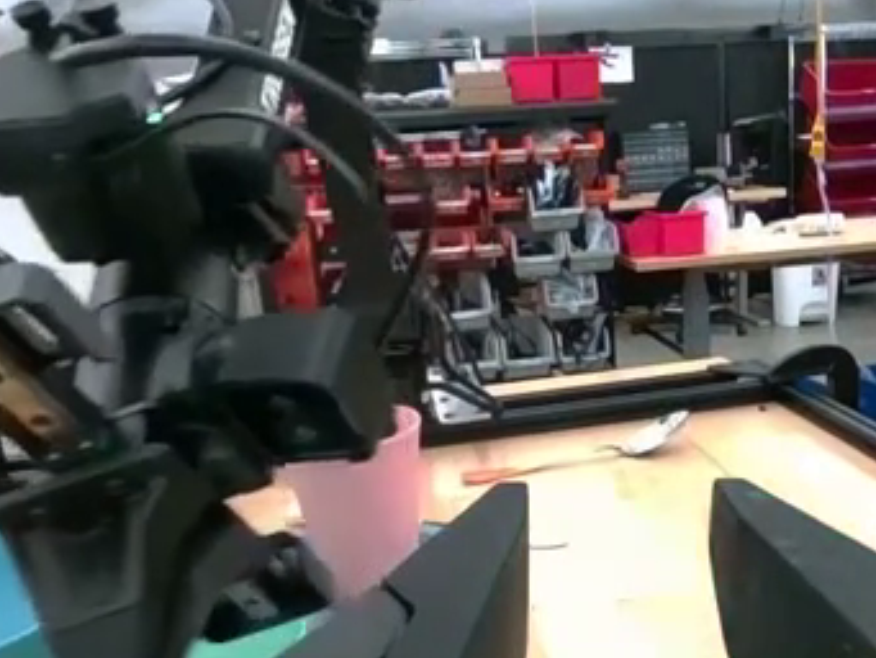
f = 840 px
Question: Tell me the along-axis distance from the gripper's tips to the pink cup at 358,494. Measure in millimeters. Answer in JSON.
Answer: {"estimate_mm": 308}

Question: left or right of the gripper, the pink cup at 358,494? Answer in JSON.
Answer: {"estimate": "left"}

